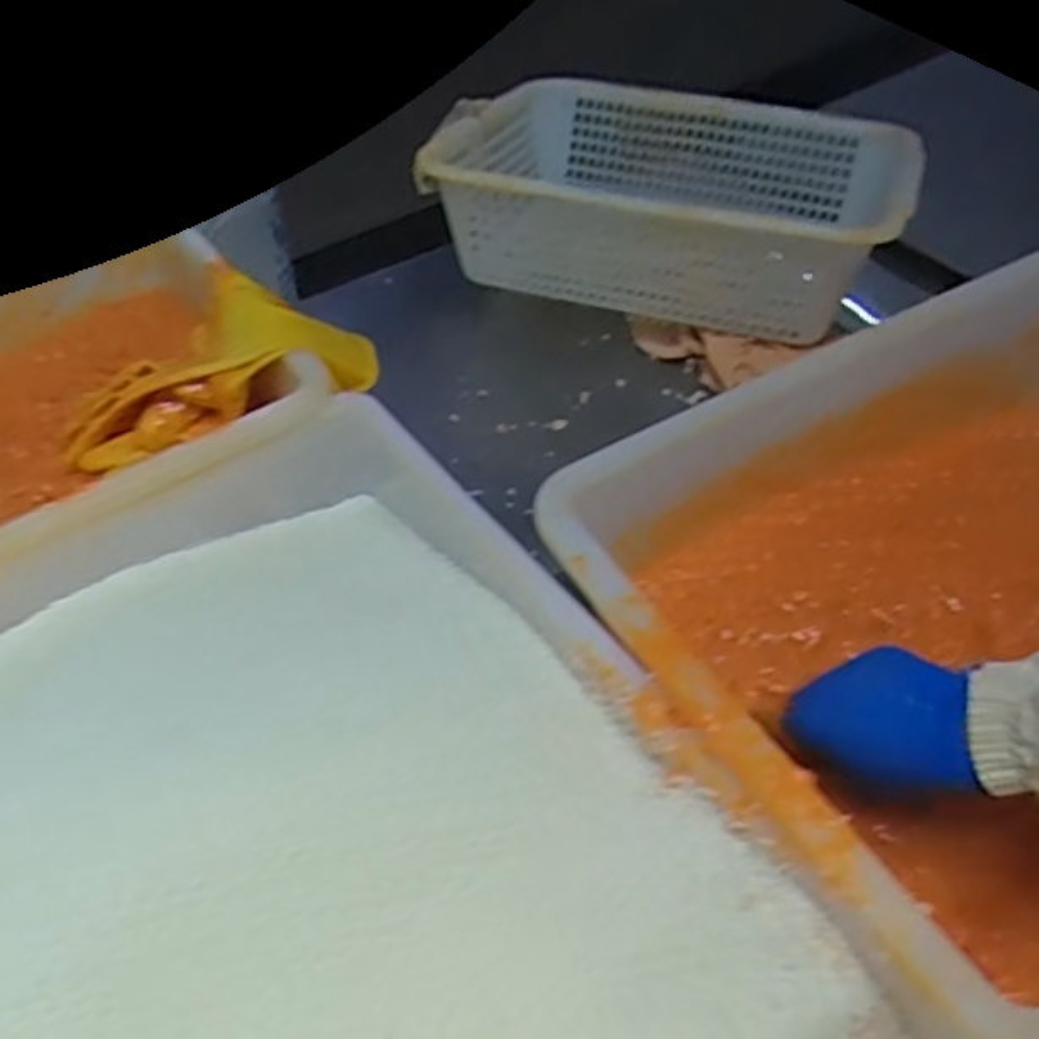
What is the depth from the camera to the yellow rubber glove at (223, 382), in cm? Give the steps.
Edge pixels: (65, 442), (374, 345)
Physical size across the view: about 26.3 cm
Size in pixels = sqrt((374 - 65)^2 + (442 - 345)^2) = 324 px
Focal length: about 950 px
Depth = focal length * physical size / size in pixels = 950 * 26.3 / 324 = 77.1 cm
